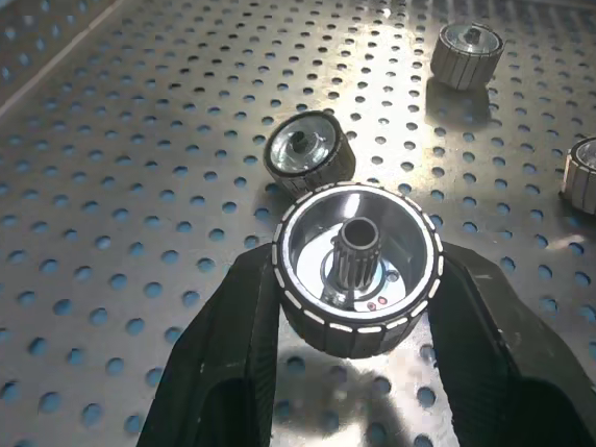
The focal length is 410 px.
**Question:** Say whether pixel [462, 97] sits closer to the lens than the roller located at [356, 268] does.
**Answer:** No

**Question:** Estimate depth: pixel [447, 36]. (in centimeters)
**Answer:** 22.8

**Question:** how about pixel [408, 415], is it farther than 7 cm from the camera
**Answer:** Yes

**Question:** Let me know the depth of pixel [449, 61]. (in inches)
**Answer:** 8.9

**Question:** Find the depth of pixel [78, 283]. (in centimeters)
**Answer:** 16.3

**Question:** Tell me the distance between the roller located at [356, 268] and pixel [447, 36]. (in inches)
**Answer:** 7.7

